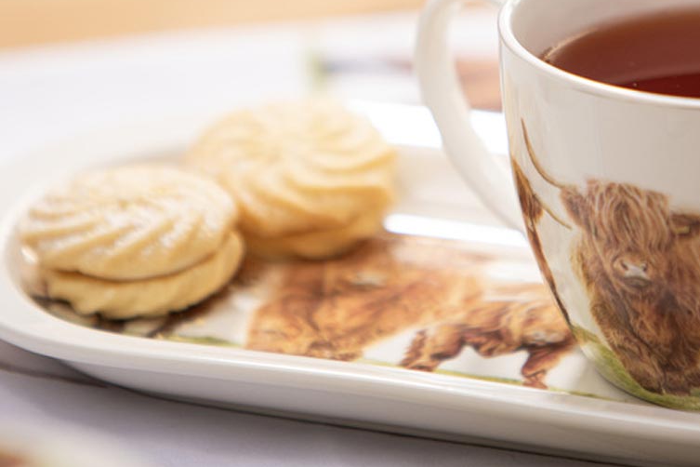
Operator: Estimate the actual length of the swirled biscuit at 128,223. In inches, please.
Robot: From one end to the other, the swirled biscuit at 128,223 is roughly 1.8 inches.
Operator: Checking: how far is the swirled biscuit at 128,223 from my camera right now? In inches, please.
Robot: From the viewpoint of this photo, the swirled biscuit at 128,223 is 16.1 inches away.
